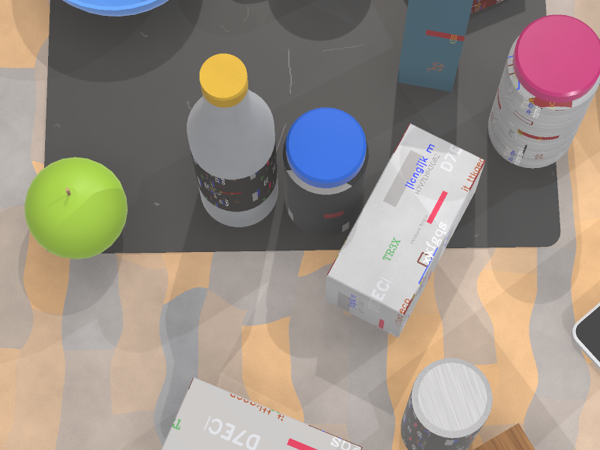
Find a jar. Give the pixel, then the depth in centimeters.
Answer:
(544,91), 105.4 centimeters

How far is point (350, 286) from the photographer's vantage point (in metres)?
1.09

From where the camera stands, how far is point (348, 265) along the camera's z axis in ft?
3.60

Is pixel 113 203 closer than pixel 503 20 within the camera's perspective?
Yes

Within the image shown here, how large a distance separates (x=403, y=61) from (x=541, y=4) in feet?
0.46

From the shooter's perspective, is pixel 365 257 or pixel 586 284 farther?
pixel 586 284

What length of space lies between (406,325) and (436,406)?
15.9cm

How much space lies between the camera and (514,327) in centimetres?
116.2

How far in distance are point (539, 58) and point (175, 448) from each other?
14.41 inches

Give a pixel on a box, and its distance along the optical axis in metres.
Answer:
(403,229), 1.105 metres

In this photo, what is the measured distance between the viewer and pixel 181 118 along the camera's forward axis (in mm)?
1209

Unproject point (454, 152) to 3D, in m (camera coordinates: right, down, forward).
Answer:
(0.112, -0.052, 1.122)

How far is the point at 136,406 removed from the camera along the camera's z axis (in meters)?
1.15

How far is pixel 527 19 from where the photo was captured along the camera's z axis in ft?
4.04

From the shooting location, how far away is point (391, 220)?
1.11 metres

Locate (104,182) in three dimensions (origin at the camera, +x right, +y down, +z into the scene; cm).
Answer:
(-14.2, -3.1, 113.1)

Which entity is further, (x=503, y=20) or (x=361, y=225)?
(x=503, y=20)

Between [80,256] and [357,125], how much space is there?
0.760ft

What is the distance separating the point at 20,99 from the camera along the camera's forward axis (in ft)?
3.99
